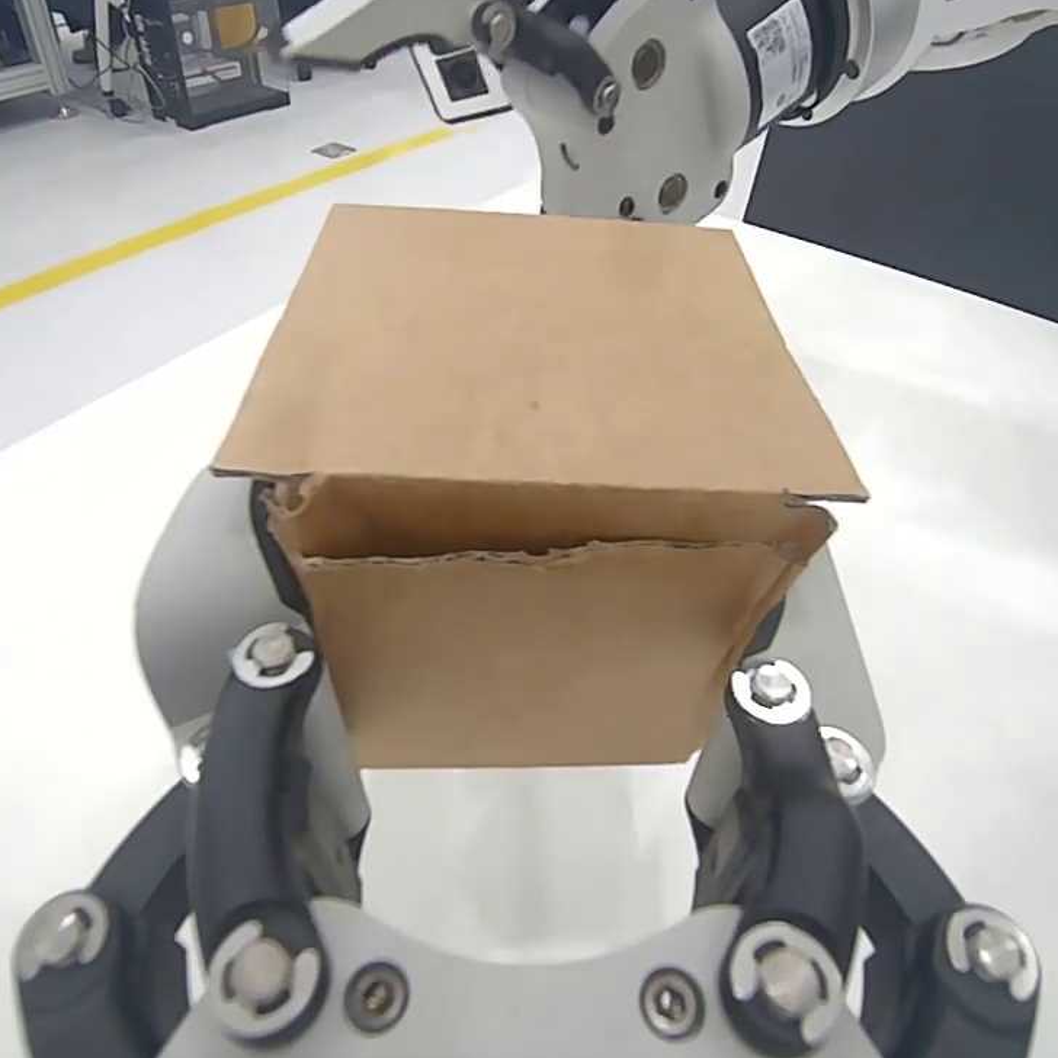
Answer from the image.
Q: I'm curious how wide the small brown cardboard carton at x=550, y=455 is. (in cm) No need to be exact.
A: 7
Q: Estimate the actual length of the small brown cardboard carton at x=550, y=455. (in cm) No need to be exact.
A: 11
